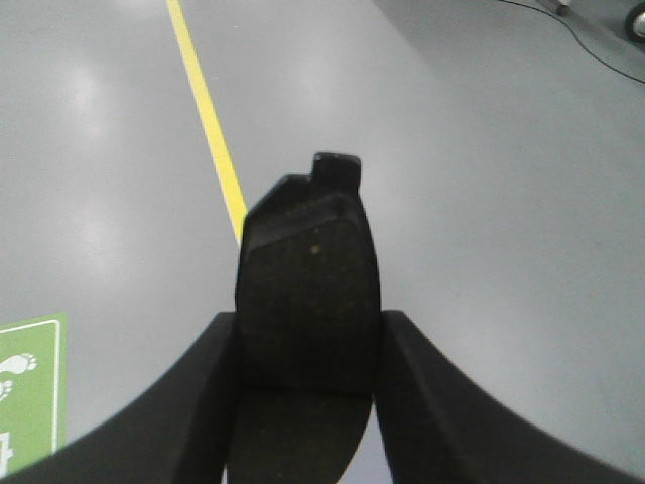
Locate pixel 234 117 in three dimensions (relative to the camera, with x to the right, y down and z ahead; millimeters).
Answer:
(-274, -374, 1813)

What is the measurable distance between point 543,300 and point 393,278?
387 mm

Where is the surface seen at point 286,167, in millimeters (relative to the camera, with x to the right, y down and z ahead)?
(-75, -169, 1610)

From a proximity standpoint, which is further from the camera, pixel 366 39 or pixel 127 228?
pixel 366 39

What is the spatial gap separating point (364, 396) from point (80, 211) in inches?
59.50

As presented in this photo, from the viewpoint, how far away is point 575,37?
7.626 feet

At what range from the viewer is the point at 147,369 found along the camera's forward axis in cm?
112.4

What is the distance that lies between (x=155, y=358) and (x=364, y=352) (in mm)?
1130

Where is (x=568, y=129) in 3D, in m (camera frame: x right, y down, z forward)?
(0.947, -0.332, 1.836)

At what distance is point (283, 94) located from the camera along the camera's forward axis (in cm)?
193.0

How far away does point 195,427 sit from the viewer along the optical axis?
79 mm

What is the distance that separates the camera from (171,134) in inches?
67.78

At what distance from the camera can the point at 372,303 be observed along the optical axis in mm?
114

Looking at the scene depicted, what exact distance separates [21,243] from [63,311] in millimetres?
284

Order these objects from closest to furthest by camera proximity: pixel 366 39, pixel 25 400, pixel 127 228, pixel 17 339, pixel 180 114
pixel 25 400 < pixel 17 339 < pixel 127 228 < pixel 180 114 < pixel 366 39

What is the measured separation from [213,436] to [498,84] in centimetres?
217.7

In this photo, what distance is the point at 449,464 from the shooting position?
7.1 centimetres

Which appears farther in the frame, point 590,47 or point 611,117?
point 590,47

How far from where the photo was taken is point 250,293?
11.3cm

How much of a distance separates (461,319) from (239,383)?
1.218m

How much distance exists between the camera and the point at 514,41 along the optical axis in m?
2.289

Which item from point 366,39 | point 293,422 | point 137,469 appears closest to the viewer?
point 137,469

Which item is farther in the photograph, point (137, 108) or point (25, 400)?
point (137, 108)
